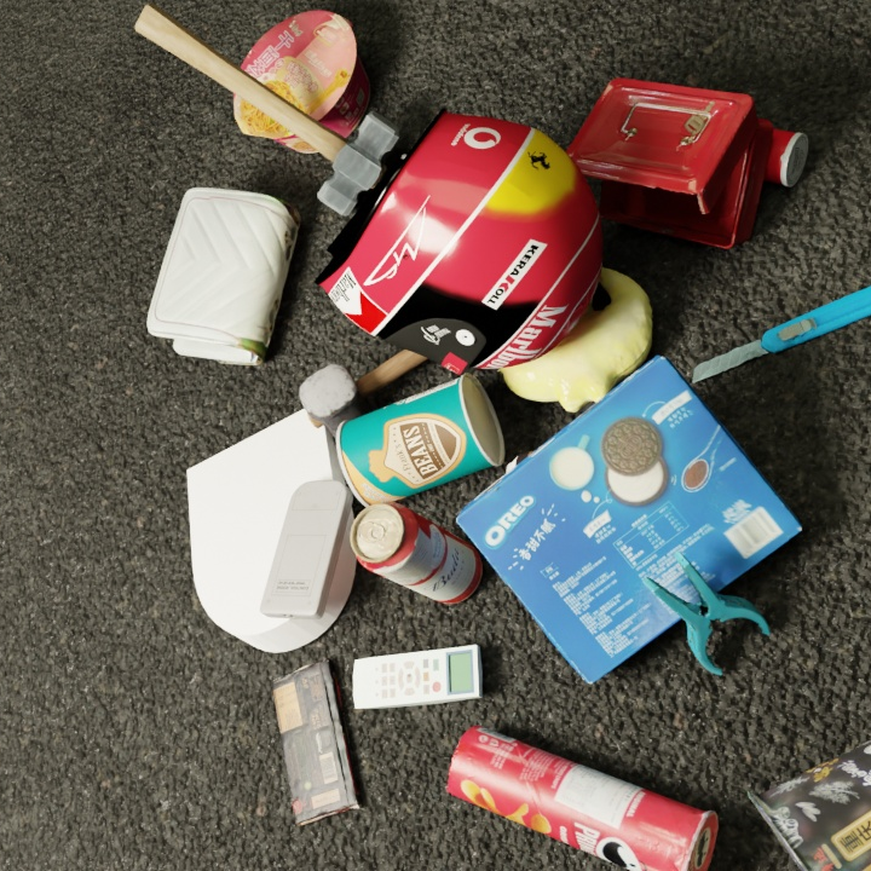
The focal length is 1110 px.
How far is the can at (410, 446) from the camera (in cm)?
114.3
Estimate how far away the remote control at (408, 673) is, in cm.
110.3
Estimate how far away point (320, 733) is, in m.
1.127
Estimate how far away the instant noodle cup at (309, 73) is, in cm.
139.4
